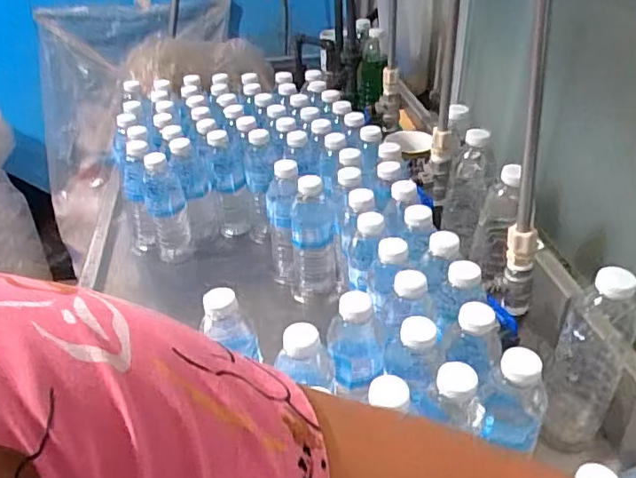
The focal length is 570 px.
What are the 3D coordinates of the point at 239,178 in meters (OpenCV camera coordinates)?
(-0.127, -0.098, 0.912)

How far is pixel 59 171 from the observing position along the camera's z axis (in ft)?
6.623

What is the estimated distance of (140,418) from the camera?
0.189m

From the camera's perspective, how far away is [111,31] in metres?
1.914

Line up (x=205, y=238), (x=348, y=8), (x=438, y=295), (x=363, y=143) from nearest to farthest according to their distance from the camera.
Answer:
(x=438, y=295), (x=363, y=143), (x=205, y=238), (x=348, y=8)

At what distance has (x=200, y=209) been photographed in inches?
37.70

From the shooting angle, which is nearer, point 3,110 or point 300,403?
point 300,403

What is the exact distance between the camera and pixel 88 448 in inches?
7.03

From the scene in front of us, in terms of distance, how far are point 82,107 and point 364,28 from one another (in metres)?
1.158

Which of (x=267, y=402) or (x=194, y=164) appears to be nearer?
(x=267, y=402)

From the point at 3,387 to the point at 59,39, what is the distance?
2.117m

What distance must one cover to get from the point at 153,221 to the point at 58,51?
4.672ft

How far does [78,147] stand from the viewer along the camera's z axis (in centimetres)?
200.2

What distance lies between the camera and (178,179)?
89.6 cm

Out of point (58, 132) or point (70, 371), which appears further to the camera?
point (58, 132)

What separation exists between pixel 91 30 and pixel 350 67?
42.23 inches

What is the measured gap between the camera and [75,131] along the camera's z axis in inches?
79.18

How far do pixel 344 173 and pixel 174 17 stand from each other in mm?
1396

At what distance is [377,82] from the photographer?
1347mm

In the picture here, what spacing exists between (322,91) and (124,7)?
1.111 metres

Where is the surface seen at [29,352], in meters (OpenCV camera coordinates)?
(-0.093, 0.037, 0.183)

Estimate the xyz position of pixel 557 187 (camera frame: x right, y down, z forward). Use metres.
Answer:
(0.366, -0.079, 0.870)

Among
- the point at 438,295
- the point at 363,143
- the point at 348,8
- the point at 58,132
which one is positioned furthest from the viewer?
the point at 58,132
